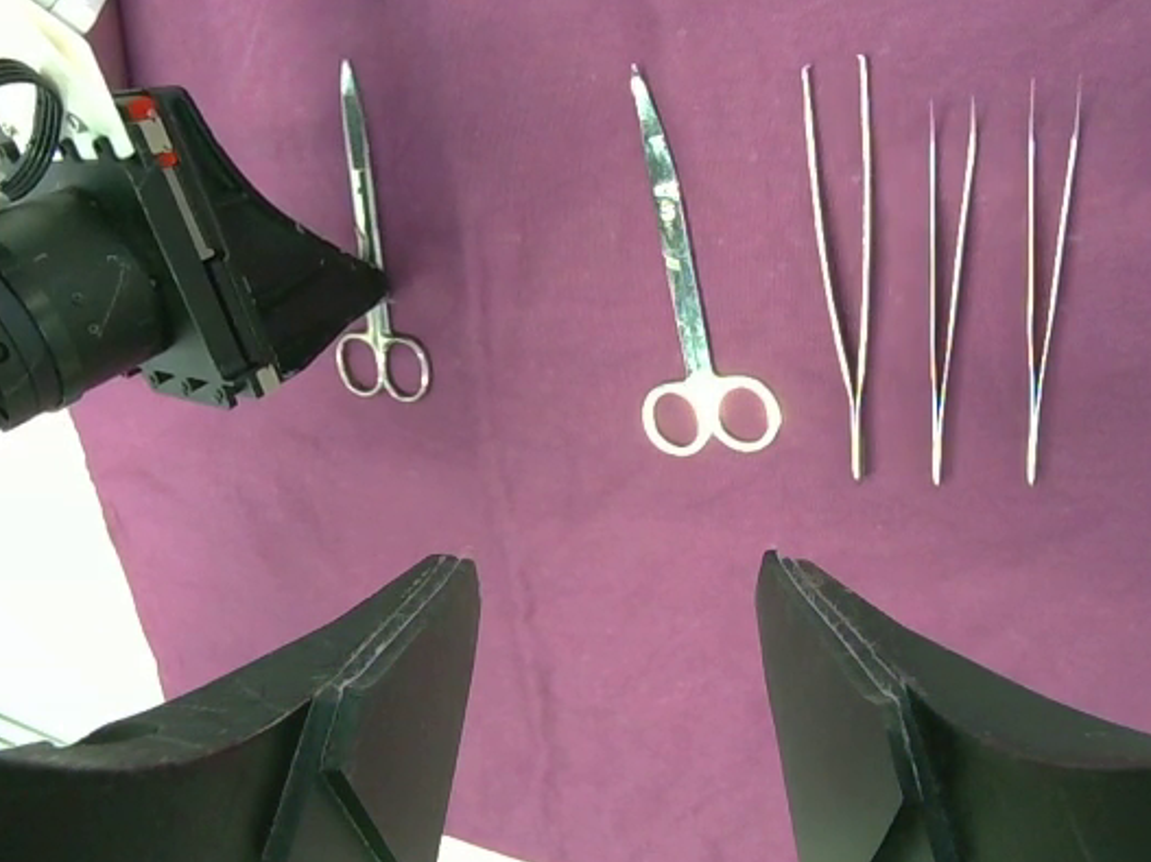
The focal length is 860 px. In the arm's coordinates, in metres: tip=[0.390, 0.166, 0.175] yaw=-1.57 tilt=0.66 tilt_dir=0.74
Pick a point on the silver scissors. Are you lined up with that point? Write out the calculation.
Silver scissors: at (376, 337)
Going straight down, the gripper lands at: (836, 343)
Gap right in the picture: about -0.198 m
Gap up in the picture: about -0.023 m
Picture right, in the arm's axes = (cos(yaw), sin(yaw)) = (cos(-1.57), sin(-1.57)) = (0.001, -1.000)
Picture up, in the arm's axes = (-sin(yaw), cos(yaw)) = (1.000, 0.001)
Move = gap right * picture right + gap up * picture up = -0.198 * (0.001, -1.000) + (-0.023) * (1.000, 0.001) = (-0.023, 0.198) m
New position = tip + move = (0.390, 0.166) + (-0.023, 0.198) = (0.367, 0.364) m
Length of the move = sqrt((-0.023)^2 + 0.198^2) = 0.199 m
Lined up (within 0.02 m)? 0.199 >= 0.02, so no
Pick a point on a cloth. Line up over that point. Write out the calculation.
Cloth: at (1143, 588)
Going straight down, the gripper lands at: (836, 343)
Gap right in the picture: about 0.103 m
Gap up in the picture: about -0.065 m
Picture right, in the arm's axes = (cos(yaw), sin(yaw)) = (cos(-1.57), sin(-1.57)) = (0.001, -1.000)
Picture up, in the arm's axes = (-sin(yaw), cos(yaw)) = (1.000, 0.001)
Move = gap right * picture right + gap up * picture up = 0.103 * (0.001, -1.000) + (-0.065) * (1.000, 0.001) = (-0.065, -0.103) m
New position = tip + move = (0.390, 0.166) + (-0.065, -0.103) = (0.325, 0.063) m
Length of the move = sqrt((-0.065)^2 + (-0.103)^2) = 0.122 m
Lined up already (within 0.02 m)? 0.122 >= 0.02, so no
